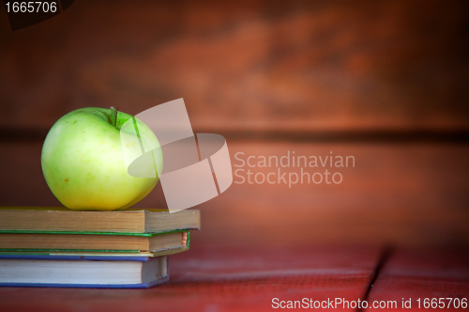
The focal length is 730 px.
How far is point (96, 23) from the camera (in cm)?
65.2
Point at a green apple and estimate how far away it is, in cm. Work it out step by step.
Position in the image: (95, 161)
Opposite edges: (48, 133), (147, 193)
Apparent size = √((147 - 48)² + (193 - 133)²) = 116 px
Actual size ≈ 7.4 cm
Distance = focal length · actual size / apparent size = 730 · 7.4 / 116 = 46.6 cm
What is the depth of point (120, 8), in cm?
65.3
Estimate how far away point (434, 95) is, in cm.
63.9
